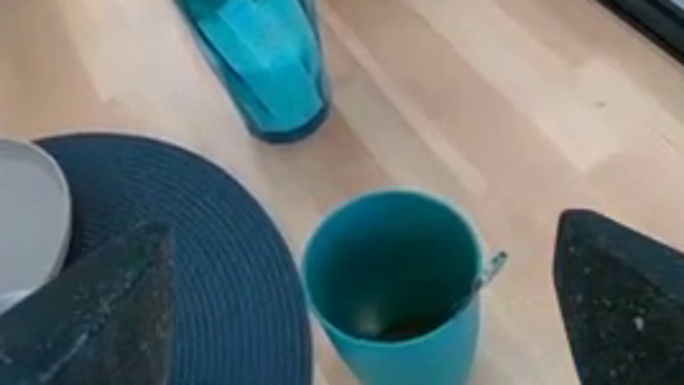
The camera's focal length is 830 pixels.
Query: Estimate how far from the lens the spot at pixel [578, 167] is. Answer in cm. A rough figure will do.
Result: Roughly 50 centimetres.
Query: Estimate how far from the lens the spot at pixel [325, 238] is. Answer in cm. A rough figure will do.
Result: Roughly 39 centimetres.
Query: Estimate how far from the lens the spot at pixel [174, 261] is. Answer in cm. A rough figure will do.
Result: Roughly 51 centimetres.
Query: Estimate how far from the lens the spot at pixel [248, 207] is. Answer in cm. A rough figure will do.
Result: Roughly 53 centimetres.
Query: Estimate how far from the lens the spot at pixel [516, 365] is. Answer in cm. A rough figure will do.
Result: Roughly 44 centimetres.
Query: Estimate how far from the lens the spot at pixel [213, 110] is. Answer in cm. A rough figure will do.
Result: Roughly 59 centimetres.
